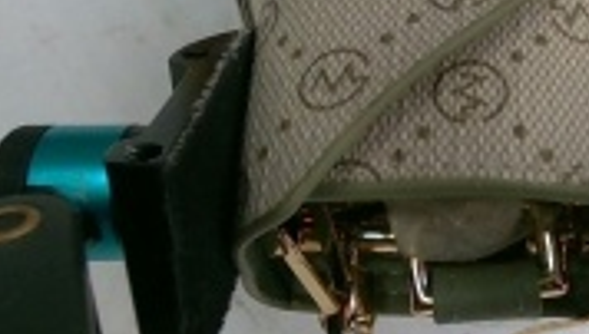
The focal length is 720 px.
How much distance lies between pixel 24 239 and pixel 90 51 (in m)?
0.156

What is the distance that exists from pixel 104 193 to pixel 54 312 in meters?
0.025

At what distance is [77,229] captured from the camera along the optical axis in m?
0.075

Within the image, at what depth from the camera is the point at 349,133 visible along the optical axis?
88mm

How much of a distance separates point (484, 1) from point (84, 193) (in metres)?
0.054

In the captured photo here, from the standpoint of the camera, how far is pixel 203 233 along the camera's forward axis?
8.7 cm

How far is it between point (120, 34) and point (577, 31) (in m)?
0.162

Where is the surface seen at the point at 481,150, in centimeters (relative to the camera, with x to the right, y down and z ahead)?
(2.3, -0.2, 8.4)

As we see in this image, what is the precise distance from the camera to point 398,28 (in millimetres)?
91

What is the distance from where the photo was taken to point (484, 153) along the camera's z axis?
0.084 m

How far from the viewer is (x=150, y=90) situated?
218mm

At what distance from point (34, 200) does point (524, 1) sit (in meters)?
0.061

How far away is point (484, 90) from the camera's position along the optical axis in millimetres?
87

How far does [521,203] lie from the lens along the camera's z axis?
88mm

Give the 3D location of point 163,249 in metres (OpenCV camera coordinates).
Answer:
(-0.013, 0.009, 0.081)

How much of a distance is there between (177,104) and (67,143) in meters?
0.014

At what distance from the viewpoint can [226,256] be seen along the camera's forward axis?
95 millimetres

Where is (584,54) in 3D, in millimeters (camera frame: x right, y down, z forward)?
(37, -14, 87)
